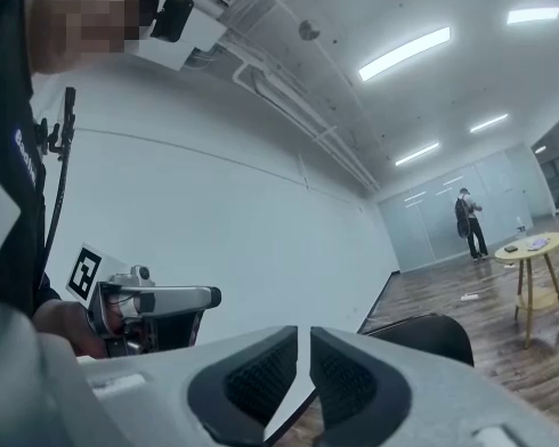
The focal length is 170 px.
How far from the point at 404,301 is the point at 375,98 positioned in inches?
144.30

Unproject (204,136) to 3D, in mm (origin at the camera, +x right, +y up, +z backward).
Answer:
(-637, 736, -1354)

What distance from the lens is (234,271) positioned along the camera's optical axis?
110.2 cm

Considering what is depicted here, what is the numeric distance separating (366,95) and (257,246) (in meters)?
3.20

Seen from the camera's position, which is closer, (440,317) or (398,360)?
(398,360)

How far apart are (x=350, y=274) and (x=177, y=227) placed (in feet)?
7.02

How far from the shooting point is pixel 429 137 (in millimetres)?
3416

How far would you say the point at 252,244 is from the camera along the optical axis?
129.4 cm

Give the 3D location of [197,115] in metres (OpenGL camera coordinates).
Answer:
(-0.736, 0.956, -1.369)

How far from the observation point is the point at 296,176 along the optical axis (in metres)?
2.12

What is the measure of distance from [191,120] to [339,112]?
104.78 inches

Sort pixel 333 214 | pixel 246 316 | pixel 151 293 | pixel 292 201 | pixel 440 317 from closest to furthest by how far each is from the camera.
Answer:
pixel 151 293
pixel 440 317
pixel 246 316
pixel 292 201
pixel 333 214

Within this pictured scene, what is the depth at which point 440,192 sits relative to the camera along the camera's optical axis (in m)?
3.42

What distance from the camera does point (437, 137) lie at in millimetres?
3358

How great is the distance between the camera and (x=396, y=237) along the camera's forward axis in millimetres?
4213

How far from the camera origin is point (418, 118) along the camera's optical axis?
2960 mm

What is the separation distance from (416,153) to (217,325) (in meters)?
4.65

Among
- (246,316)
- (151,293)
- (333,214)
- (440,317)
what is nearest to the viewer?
(151,293)

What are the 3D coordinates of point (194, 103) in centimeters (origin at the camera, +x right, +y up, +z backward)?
(-80.4, 111.4, -138.6)

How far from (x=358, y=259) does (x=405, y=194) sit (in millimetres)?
3055

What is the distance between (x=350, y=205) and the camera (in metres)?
3.25

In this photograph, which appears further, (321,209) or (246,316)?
(321,209)

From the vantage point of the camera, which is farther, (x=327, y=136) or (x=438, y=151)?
(x=438, y=151)
